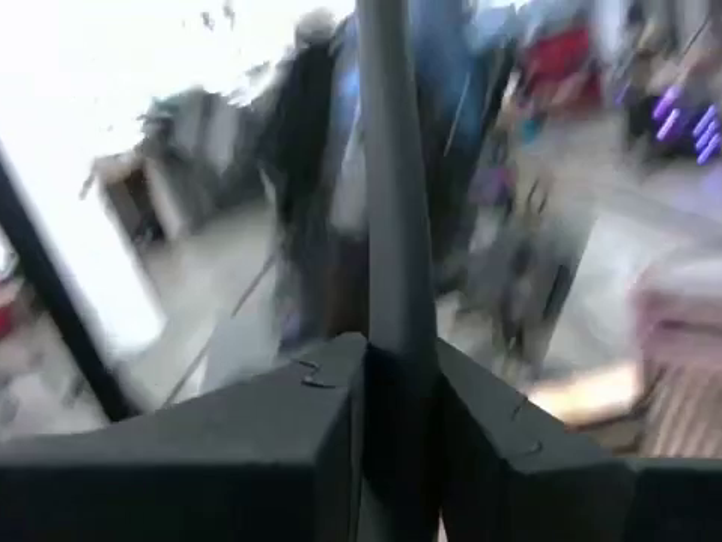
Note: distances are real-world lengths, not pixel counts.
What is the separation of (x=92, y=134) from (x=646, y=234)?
14.364 ft

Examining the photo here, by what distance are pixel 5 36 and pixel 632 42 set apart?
5359 mm

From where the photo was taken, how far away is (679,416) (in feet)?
1.463

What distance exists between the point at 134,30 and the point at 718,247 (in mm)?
4559

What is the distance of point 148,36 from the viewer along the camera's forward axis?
411.7 centimetres

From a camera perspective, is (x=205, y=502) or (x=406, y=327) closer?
(x=205, y=502)

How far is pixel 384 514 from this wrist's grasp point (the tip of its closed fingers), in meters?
0.033

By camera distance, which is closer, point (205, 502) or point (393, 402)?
point (205, 502)

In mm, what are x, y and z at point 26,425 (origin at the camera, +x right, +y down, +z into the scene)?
(-2481, 1143, 3517)

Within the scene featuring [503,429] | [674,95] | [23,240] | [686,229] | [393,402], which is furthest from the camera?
[674,95]

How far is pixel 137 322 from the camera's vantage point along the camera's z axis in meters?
4.309

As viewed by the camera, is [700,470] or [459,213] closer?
[700,470]

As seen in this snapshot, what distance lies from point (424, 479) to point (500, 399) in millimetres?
22

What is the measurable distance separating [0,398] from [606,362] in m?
4.600

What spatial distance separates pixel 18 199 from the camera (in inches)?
20.28

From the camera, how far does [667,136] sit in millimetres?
4511

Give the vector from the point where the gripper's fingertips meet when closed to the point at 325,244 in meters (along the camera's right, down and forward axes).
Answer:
(-0.024, -0.031, 0.110)

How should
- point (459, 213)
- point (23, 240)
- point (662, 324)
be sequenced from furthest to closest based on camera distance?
point (23, 240) > point (662, 324) > point (459, 213)

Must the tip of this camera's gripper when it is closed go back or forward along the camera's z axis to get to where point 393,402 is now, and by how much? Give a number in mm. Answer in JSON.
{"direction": "back", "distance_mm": 22}

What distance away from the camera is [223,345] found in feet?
3.902

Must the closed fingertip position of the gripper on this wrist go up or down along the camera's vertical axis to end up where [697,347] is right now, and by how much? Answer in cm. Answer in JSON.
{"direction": "down", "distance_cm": 4.5}

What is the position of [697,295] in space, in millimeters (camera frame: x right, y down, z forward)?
(289, 21, 425)

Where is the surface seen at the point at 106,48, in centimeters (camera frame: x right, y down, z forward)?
(-210.5, -183.1, 395.6)

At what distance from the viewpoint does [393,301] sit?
92 millimetres

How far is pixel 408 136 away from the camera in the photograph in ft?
0.321

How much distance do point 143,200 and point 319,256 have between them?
6.367 metres

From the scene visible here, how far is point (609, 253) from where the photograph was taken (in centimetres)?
325.5
